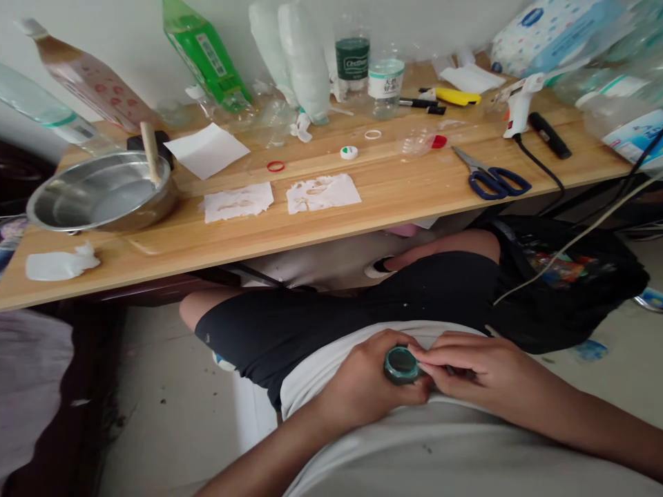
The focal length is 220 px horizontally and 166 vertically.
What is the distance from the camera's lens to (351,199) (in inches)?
13.63

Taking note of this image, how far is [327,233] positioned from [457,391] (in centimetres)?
26.5

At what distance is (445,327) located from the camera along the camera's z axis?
12.47 inches

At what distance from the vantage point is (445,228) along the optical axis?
1.00 m

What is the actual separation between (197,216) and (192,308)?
0.32 meters

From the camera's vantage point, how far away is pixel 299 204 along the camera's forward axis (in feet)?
1.16

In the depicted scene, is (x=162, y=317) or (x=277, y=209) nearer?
(x=277, y=209)

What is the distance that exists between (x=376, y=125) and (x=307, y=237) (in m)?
0.35

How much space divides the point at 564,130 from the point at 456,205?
314 mm

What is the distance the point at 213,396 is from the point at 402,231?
1.15 metres

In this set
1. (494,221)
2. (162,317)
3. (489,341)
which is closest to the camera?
(489,341)

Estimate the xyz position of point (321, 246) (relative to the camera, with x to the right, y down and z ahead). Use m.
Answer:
(-0.048, -0.014, 1.098)

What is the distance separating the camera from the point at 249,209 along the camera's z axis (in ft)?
1.18

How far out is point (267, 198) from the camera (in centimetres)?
36.6

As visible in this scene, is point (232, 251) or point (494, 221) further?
point (494, 221)

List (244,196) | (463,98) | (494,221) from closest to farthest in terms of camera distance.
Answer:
1. (244,196)
2. (463,98)
3. (494,221)

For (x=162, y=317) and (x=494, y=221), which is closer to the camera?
(x=494, y=221)

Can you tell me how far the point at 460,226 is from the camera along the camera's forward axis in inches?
39.24

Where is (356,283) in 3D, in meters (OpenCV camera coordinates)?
(0.115, 0.210, 0.991)

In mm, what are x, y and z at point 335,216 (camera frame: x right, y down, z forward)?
(7, -65, 335)

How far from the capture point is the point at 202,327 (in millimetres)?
481

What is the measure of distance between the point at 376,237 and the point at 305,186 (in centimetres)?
73.6

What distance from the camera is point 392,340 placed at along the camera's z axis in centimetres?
24.4
